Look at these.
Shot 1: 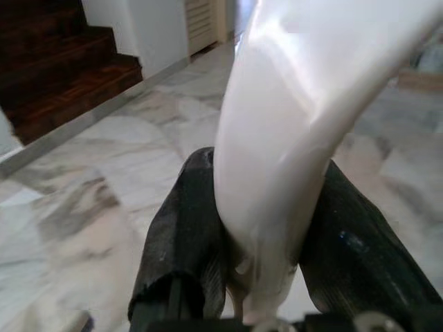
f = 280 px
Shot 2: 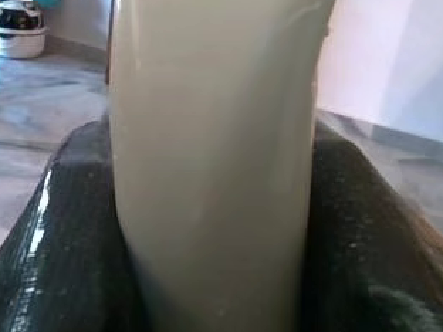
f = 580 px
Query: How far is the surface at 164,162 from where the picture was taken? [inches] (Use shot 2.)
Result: 2.3 in
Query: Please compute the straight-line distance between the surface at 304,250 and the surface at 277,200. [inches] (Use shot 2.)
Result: 0.3 in
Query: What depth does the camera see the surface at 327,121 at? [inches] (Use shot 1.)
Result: 2.7 in
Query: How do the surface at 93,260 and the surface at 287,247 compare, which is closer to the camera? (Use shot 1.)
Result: The surface at 287,247
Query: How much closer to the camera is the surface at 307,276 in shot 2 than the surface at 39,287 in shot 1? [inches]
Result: 33.2 in
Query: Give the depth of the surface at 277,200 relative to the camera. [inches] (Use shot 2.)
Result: 2.3 in
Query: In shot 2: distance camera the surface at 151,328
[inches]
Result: 2.5 in
